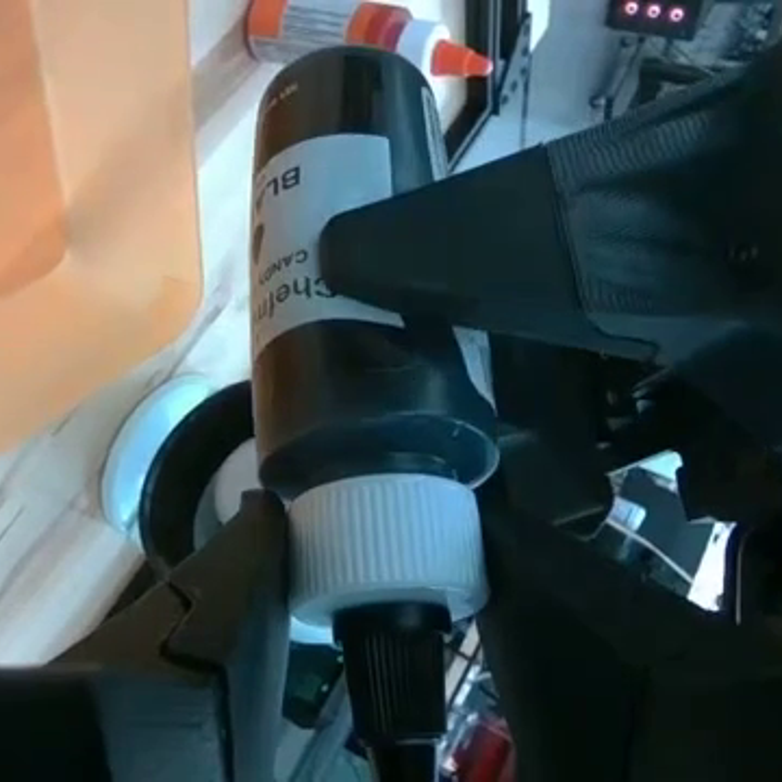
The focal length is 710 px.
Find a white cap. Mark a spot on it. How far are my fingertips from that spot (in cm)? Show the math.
Where the fingertips would meet: pixel (381, 519), depth ≈ 10.9 cm
White cap: pixel (383, 528), depth ≈ 8.9 cm
Forward = object depth − fingertip depth = 8.9 − 10.9 = -2.0 cm
Right of the fingertips ≈ -0.2 cm
Down from the fingertips ≈ -0.2 cm
Total distance = √(forward² + right² + down²) = √((-2.0)² + (-0.2)² + (-0.2)²) = 2.0 cm
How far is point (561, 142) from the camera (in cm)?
11.1
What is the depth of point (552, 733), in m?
0.08
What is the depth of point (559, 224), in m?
0.11
